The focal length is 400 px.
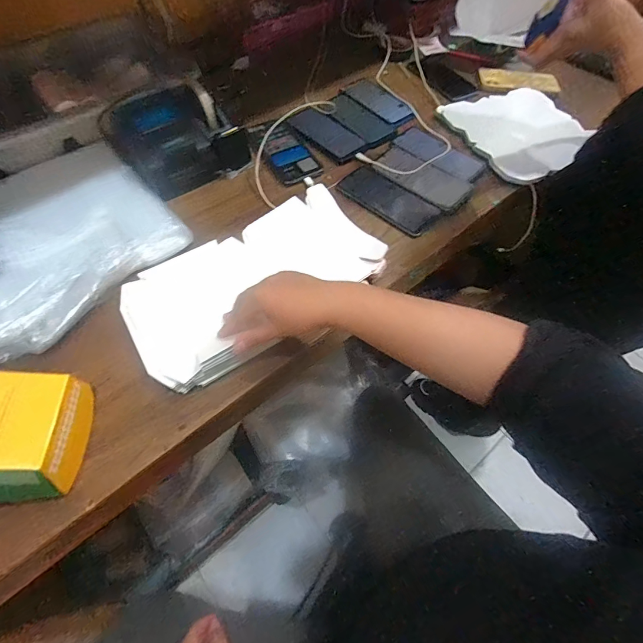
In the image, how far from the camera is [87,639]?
0.661m

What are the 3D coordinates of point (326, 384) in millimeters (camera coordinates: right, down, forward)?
(11, 135, 900)

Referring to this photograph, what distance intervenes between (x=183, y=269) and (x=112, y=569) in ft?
1.921

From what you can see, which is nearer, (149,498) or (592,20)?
(592,20)

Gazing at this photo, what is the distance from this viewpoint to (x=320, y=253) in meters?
0.543

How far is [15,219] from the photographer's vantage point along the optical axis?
21.31 inches

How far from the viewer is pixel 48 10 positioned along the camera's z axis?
62.5 centimetres

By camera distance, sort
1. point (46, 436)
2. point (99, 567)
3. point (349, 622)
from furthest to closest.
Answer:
point (99, 567)
point (349, 622)
point (46, 436)

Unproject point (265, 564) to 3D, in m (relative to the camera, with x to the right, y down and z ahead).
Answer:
(-0.140, 0.603, 1.046)

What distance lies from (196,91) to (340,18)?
41.4cm

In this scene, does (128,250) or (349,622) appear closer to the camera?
(128,250)

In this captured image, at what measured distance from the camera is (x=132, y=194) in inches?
22.85

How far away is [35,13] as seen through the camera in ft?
2.013

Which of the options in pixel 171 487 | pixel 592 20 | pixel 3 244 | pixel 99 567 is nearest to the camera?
pixel 592 20

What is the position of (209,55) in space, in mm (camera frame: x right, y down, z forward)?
(-235, -564, 800)

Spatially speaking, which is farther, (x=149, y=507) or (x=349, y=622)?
(x=149, y=507)

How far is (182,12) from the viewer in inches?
29.20

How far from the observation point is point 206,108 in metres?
0.617

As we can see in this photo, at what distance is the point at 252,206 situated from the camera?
0.610 metres

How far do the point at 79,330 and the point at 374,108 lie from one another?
0.652 meters

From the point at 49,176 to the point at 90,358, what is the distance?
317 millimetres

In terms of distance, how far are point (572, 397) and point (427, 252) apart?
32.5 centimetres

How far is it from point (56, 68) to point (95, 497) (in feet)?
2.299
